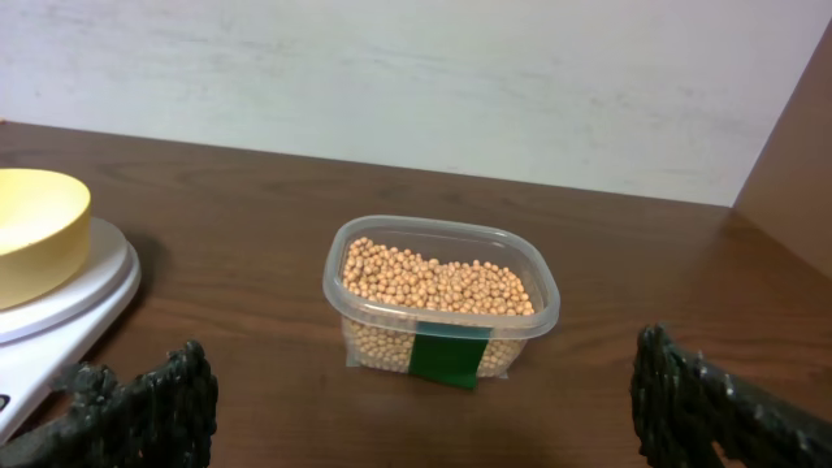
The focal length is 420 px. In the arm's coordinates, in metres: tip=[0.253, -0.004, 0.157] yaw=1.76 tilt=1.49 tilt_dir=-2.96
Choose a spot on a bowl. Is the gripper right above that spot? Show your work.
Bowl: pixel (33, 226)
Going straight down, the gripper lands: below the image
Gap right in the image ≈ -0.264 m
Gap up in the image ≈ 0.196 m
Image right, in the arm's axes = (cos(yaw), sin(yaw)) = (cos(1.76), sin(1.76)) = (-0.188, 0.982)
Image up, in the arm's axes = (-sin(yaw), cos(yaw)) = (-0.982, -0.188)
Move = gap right · image right + gap up · image up = -0.264 · (-0.188, 0.982) + 0.196 · (-0.982, -0.188) = (-0.143, -0.296) m
Target = tip + move = (0.253, -0.004) + (-0.143, -0.296) = (0.110, -0.300) m
Length of the move = √((-0.143)² + (-0.296)²) = 0.329 m
Lined up (within 0.02 m)? 0.329 ≥ 0.02, so no
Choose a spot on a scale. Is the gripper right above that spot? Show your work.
Scale: pixel (72, 306)
Going straight down, the gripper lands: below the image
Gap right in the image ≈ -0.205 m
Gap up in the image ≈ 0.143 m
Image right, in the arm's axes = (cos(yaw), sin(yaw)) = (cos(1.76), sin(1.76)) = (-0.188, 0.982)
Image up, in the arm's axes = (-sin(yaw), cos(yaw)) = (-0.982, -0.188)
Move = gap right · image right + gap up · image up = -0.205 · (-0.188, 0.982) + 0.143 · (-0.982, -0.188) = (-0.102, -0.228) m
Target = tip + move = (0.253, -0.004) + (-0.102, -0.228) = (0.151, -0.232) m
Length of the move = √((-0.102)² + (-0.228)²) = 0.250 m
Lined up (within 0.02 m)? 0.250 ≥ 0.02, so no
